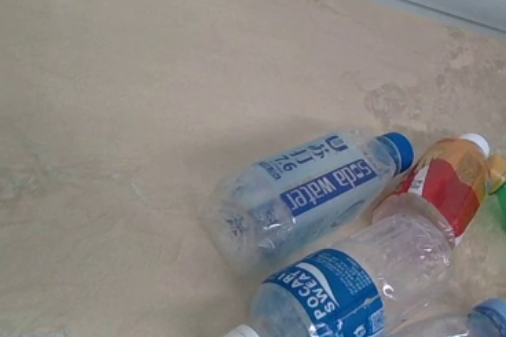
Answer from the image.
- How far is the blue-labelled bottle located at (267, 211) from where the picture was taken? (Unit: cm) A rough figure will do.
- about 30 centimetres
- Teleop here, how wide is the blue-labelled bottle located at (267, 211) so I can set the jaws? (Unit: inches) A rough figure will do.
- about 2 inches
